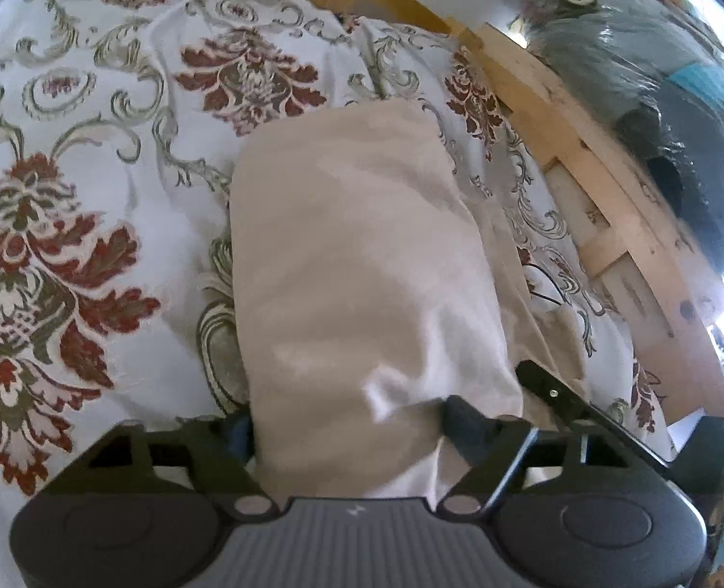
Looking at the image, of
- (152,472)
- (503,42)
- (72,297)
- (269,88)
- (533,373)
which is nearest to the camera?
(152,472)

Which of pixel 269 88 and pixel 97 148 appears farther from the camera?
pixel 269 88

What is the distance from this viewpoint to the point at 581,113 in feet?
1.53

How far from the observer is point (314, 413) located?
0.12 m

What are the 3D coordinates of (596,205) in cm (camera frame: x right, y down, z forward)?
(36.5, -14.4, 45.9)

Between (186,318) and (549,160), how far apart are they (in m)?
0.57

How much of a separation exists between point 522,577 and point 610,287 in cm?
56.5

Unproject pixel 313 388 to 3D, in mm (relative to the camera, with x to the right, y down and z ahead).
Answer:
(-18, 34, 127)

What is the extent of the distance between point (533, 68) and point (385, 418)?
0.70 meters

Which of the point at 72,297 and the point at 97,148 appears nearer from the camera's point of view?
the point at 72,297

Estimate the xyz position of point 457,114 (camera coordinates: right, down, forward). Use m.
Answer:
(0.132, -0.249, 0.436)

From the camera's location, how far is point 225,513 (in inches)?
2.13

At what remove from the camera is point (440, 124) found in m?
0.41

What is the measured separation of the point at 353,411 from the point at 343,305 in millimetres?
43

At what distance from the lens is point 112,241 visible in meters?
0.15

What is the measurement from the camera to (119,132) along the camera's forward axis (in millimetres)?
188

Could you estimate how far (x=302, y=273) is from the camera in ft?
0.50

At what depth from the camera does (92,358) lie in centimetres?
11.8

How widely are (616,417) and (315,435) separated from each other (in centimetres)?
31.1

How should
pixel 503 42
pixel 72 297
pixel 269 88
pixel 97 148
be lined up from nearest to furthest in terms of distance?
pixel 72 297
pixel 97 148
pixel 269 88
pixel 503 42

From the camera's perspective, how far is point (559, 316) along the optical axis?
299 millimetres

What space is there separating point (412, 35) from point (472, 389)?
21.45 inches

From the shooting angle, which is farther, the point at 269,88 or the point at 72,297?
the point at 269,88
